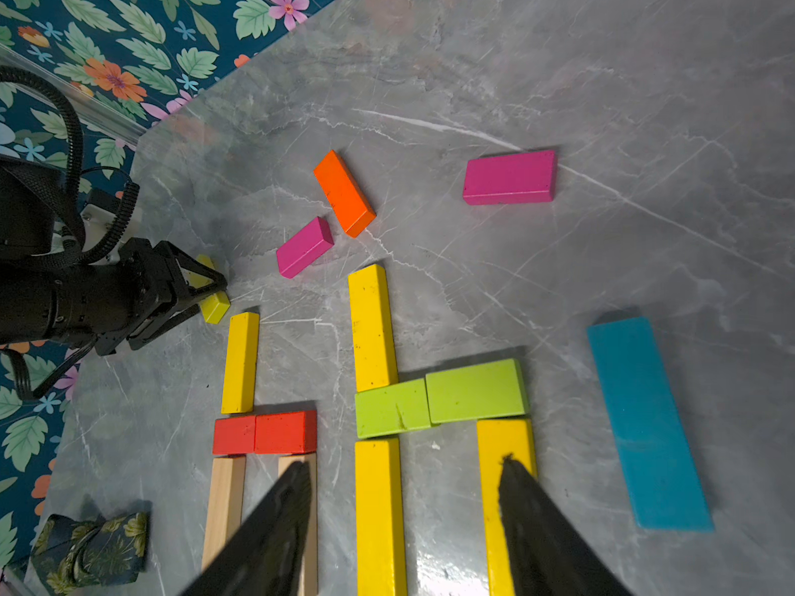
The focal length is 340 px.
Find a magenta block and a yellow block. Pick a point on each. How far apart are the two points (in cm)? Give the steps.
Magenta block: pixel (505, 179), depth ≈ 23.2 cm
Yellow block: pixel (380, 546), depth ≈ 22.0 cm
Offset in the image plane ≈ 24.1 cm
Depth offset = 23.2 - 22.0 = 1.2 cm
Distance = √(offset in the image plane² + depth offset²) = √(24.1² + 1.2²) = 24.1 cm
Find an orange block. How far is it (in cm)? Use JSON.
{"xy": [350, 204], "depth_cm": 30.6}
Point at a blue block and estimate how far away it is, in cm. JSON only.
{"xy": [669, 504], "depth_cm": 15.3}
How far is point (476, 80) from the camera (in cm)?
28.3
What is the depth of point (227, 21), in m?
0.47
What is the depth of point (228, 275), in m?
0.41
